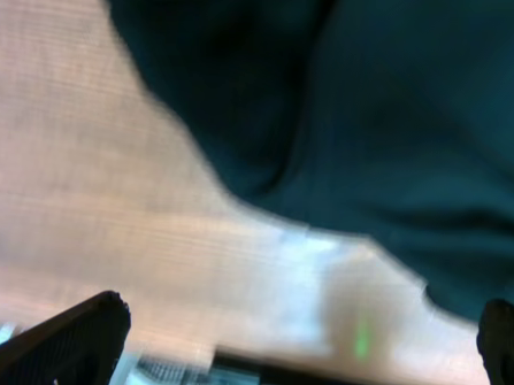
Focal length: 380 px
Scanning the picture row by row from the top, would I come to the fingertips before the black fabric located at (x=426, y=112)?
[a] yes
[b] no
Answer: b
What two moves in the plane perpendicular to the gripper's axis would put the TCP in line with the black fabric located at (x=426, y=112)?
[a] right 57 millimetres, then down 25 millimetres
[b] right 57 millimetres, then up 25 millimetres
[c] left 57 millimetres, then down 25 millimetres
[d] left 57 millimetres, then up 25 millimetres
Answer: b
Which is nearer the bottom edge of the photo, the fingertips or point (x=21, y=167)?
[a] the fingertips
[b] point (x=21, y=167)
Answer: a
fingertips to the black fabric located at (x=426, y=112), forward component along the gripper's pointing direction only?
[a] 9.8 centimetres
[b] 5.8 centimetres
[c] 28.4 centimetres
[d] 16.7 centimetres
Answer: a
